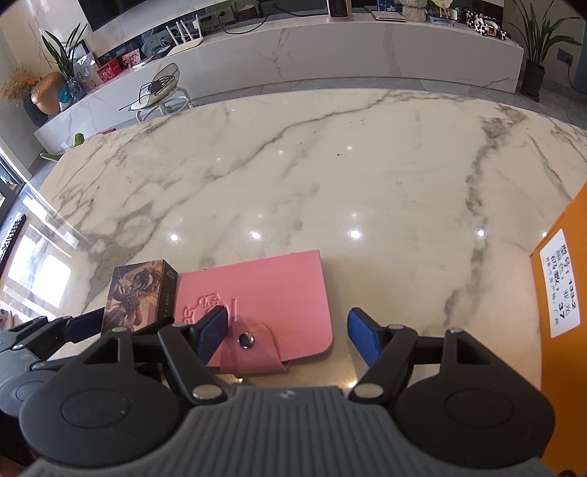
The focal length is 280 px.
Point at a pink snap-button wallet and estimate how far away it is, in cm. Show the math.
Pixel: (264, 311)
Edge pixels: (243, 262), (263, 374)
Span in the image = √((263 - 243)² + (374 - 262)²) = 114 px
Actual span ≈ 6.9 cm
Distance from the camera = focal length · actual span / span in the image = 280 · 6.9 / 114 = 16.9 cm
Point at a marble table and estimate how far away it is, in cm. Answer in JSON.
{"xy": [330, 176], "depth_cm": 24.2}
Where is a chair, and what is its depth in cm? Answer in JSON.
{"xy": [161, 92], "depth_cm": 105.4}
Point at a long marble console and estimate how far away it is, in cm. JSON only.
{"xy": [330, 55], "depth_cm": 105.5}
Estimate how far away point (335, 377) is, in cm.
15.4
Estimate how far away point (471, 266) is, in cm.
17.1
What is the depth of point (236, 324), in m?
0.16
